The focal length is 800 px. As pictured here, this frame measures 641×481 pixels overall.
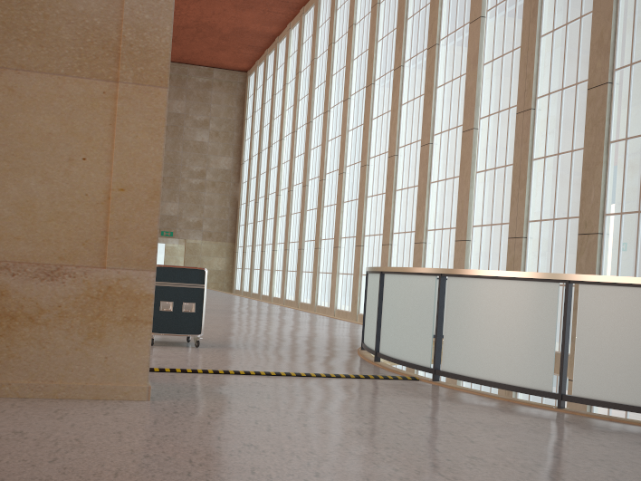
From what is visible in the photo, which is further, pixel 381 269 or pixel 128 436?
pixel 381 269

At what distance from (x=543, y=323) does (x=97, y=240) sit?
583 centimetres

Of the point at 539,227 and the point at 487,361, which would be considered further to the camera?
the point at 539,227

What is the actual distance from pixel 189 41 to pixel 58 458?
53.4 metres

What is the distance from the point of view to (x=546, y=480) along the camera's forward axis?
643 centimetres

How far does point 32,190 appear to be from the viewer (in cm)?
867

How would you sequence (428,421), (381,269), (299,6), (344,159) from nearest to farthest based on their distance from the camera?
(428,421)
(381,269)
(344,159)
(299,6)

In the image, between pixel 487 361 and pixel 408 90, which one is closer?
pixel 487 361

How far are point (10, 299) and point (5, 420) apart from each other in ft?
5.50

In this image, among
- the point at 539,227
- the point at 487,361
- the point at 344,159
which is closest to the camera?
the point at 487,361

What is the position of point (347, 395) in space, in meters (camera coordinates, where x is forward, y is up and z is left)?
(10.36, -2.02, -0.35)

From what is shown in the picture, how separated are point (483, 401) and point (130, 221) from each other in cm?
518

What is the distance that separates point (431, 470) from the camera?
21.3 feet

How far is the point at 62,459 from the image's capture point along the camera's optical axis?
6.01 m

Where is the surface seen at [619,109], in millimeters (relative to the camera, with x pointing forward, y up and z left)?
(18538, 2993, -6838)

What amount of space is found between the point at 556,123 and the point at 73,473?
705 inches

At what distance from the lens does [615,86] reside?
1877 cm

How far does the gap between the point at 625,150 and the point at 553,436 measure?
11.4m

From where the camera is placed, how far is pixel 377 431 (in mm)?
8010

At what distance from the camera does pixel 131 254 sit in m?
8.91

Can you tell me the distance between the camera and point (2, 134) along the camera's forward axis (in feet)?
28.2

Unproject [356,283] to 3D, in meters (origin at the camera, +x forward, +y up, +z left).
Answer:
(34.79, -1.86, -1.55)

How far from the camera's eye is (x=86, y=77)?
885 cm
